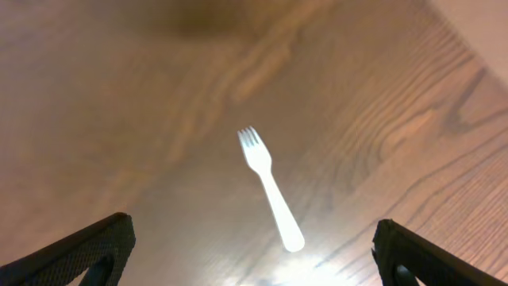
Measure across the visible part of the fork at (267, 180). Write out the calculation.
Actual size ~ 16.1 cm
Edges: (245, 129), (299, 249)
Size in the image = sqrt((299 - 245)**2 + (249 - 129)**2) = 132 px
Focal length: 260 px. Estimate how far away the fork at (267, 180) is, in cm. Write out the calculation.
Depth = focal length * actual size / size in the image = 260 * 16.1 / 132 = 31.7 cm
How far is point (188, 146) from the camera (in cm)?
30.9
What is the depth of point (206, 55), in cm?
30.9
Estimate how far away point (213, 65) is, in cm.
30.9
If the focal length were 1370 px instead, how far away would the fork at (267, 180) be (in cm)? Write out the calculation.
Depth = focal length * actual size / size in the image = 1370 * 16.1 / 132 = 167.1 cm
